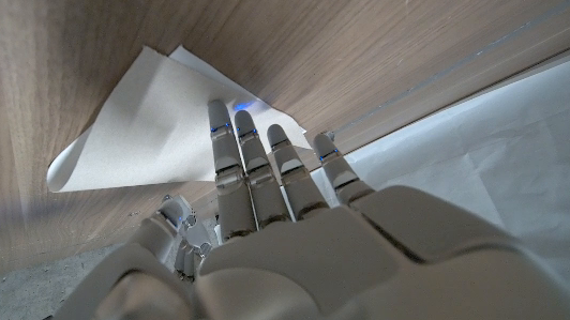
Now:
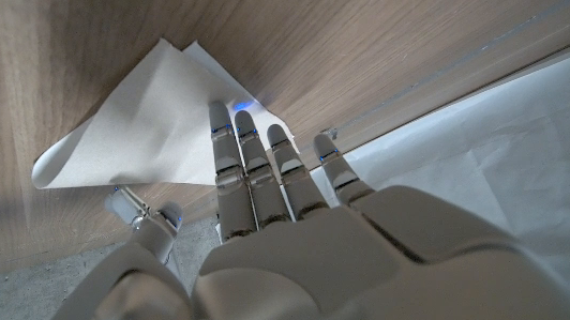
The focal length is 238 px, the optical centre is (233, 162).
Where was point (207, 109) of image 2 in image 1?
[206, 109]
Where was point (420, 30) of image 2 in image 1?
[415, 35]
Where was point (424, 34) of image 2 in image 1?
[419, 40]
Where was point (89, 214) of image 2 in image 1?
[87, 215]
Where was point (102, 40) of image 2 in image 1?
[99, 45]
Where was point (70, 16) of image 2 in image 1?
[67, 22]
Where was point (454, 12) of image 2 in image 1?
[448, 18]
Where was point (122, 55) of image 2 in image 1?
[119, 59]
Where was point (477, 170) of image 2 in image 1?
[473, 173]
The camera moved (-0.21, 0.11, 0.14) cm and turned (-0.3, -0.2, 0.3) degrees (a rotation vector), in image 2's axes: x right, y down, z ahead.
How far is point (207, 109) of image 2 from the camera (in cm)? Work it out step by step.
In image 1: (206, 109)
Lens distortion: small
Corrected for the turn = (206, 109) rotated by (0.3, 0.2, -0.3) degrees = (207, 108)
Parallax in y = 108 − 109 = -1 px, too small to triangulate
Depth by eye ≈ 18.2 cm
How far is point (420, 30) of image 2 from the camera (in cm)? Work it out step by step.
In image 1: (415, 35)
Lens distortion: small, but non-square pixels can throw off triangulation
Depth by eye ≈ 17.4 cm
